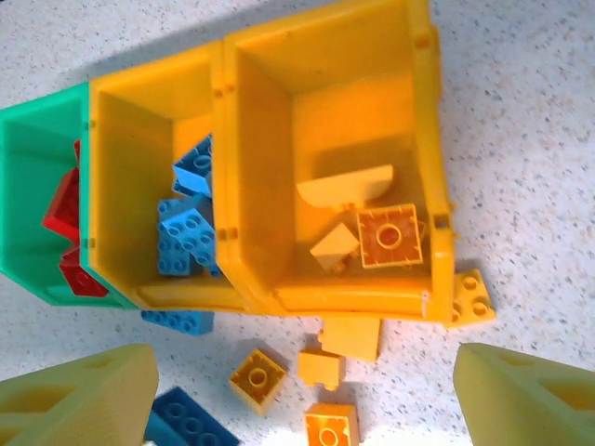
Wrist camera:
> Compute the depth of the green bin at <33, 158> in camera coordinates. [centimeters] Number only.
33.5
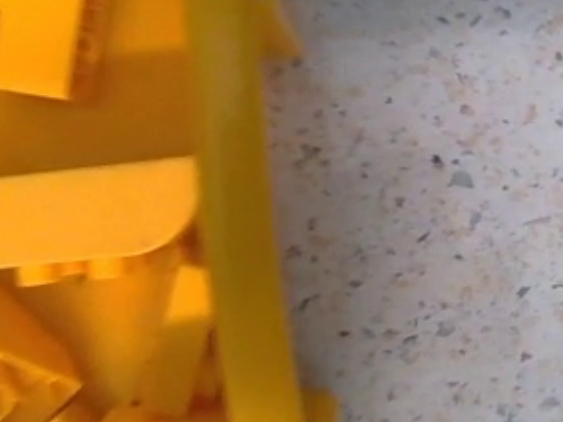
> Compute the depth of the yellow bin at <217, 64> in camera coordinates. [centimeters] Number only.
11.2
